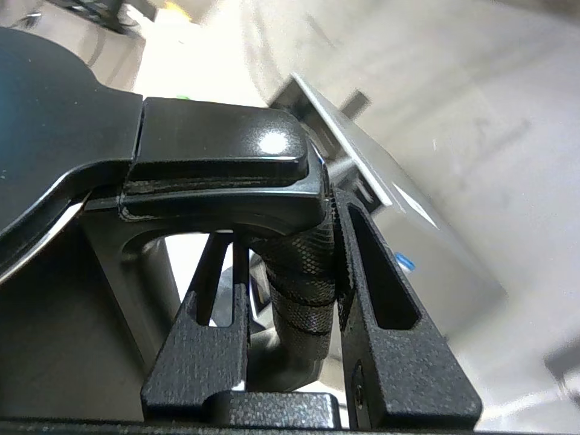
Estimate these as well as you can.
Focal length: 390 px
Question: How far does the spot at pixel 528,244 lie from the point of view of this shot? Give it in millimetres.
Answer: 706 mm

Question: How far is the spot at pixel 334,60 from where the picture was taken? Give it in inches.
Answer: 57.1 in

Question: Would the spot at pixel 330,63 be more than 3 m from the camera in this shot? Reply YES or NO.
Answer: NO

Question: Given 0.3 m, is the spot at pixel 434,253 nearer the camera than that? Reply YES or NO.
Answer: NO

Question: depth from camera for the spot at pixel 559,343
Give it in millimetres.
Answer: 617 mm

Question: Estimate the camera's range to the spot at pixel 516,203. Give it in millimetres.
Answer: 752 mm

